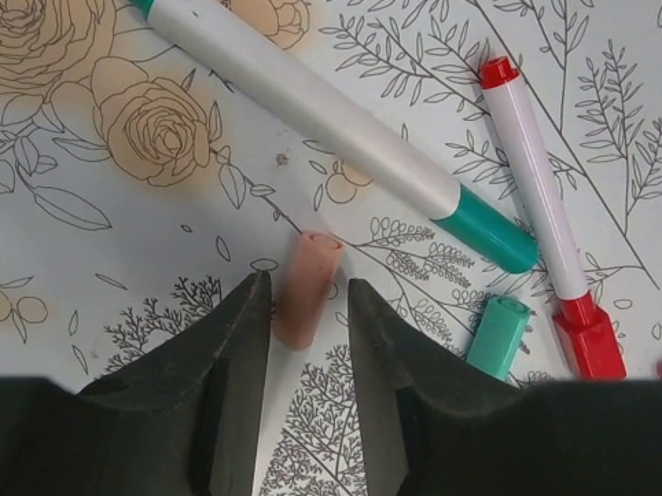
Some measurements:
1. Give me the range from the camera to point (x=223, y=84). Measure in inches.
5.1 inches
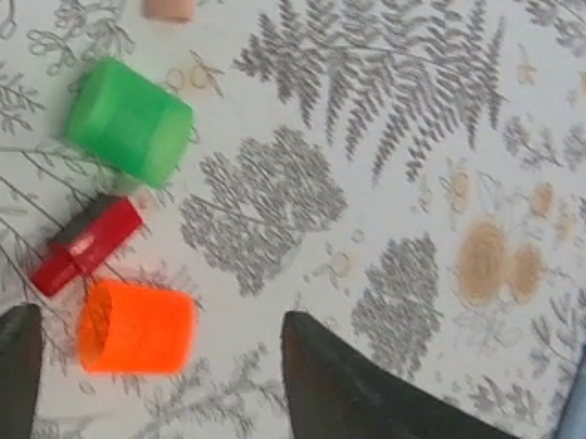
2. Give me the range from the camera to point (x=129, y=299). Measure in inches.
7.8 inches
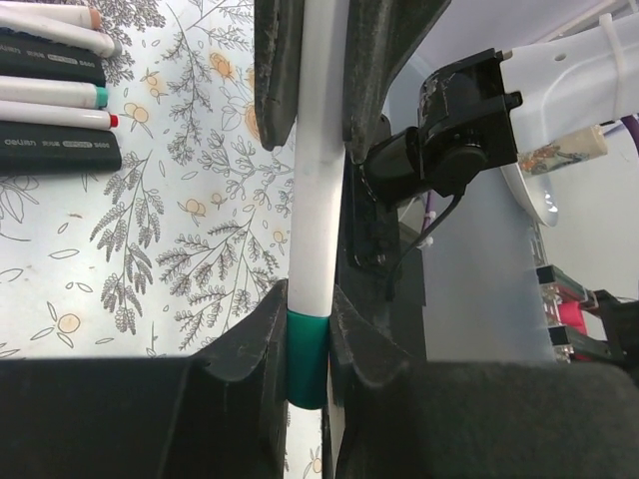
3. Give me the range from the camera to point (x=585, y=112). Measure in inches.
10.6 inches
